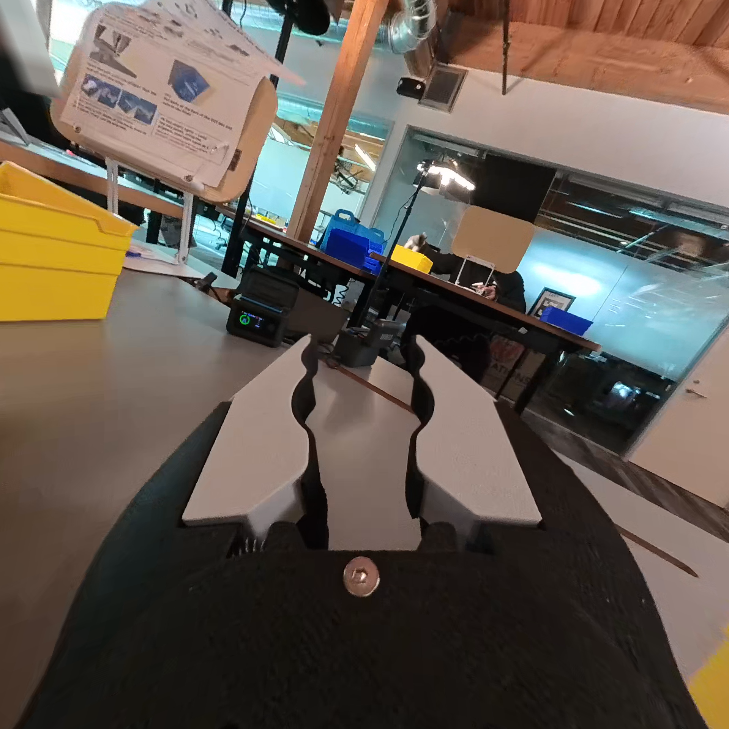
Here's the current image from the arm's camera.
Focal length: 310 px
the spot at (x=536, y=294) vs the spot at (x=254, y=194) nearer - the spot at (x=536, y=294)
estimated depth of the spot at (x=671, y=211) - 2.91 meters
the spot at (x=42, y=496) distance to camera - 0.15 meters
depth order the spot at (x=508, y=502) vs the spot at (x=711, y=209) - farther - the spot at (x=711, y=209)
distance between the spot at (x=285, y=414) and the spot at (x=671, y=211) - 4.33 meters
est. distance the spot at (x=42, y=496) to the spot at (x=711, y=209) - 4.40 meters
